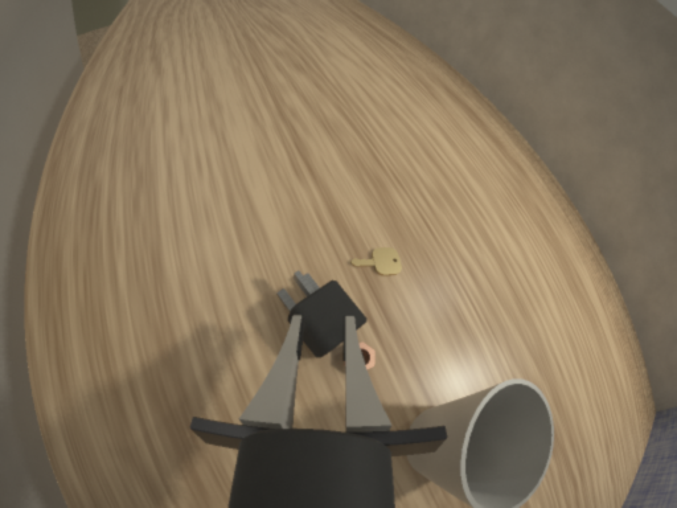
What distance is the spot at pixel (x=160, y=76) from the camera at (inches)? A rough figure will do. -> Roughly 11 in
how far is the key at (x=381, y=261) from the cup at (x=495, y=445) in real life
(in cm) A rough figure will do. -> Roughly 18 cm
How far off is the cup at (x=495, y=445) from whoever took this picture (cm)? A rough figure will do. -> Roughly 15 cm
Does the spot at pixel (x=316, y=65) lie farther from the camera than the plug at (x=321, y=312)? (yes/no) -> Yes
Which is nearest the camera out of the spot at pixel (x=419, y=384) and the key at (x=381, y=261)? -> The spot at pixel (x=419, y=384)
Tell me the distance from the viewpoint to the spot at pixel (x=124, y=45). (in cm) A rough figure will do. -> Roughly 32 cm
